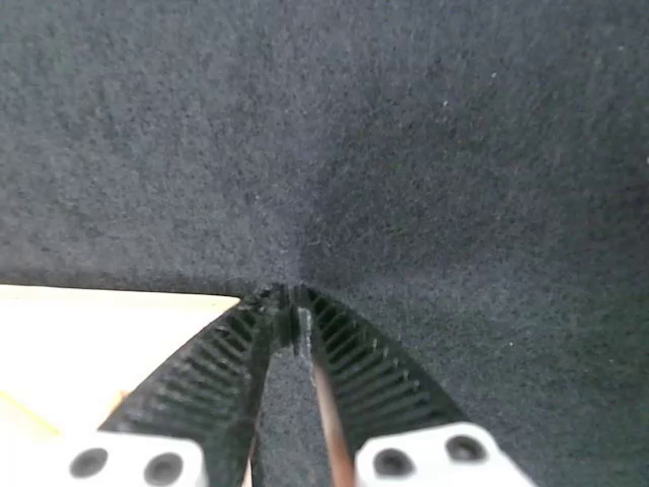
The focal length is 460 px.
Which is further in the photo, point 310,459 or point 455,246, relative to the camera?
point 310,459

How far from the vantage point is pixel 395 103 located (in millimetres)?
112

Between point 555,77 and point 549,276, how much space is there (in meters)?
0.05

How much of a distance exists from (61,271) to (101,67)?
0.06m

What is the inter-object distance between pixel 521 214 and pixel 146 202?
0.10 metres

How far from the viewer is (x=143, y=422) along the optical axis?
0.08m

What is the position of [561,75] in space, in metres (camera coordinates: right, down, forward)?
(0.056, -0.037, 0.106)

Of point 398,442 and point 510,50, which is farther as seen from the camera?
point 510,50

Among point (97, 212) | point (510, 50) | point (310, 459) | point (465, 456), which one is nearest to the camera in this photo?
point (465, 456)

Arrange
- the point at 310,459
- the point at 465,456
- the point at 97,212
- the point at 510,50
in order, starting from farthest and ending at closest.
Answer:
the point at 310,459
the point at 97,212
the point at 510,50
the point at 465,456

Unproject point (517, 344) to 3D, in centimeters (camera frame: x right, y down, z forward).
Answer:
(5.8, 3.1, 13.4)

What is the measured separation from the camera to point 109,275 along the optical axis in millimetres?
137

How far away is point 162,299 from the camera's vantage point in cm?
13.7

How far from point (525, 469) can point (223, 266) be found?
0.12 meters

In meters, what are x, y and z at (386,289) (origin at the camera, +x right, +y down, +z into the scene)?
(0.019, 0.015, 0.131)

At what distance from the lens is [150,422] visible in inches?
3.20

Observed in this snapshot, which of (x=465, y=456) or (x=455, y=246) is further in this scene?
(x=455, y=246)

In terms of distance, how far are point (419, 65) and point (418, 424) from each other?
7.8cm

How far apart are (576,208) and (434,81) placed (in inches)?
1.93

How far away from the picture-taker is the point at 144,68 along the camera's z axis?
11.4 centimetres

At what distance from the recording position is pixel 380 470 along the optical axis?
7.4 centimetres

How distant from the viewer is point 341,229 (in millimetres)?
125

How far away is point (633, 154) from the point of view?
0.11m
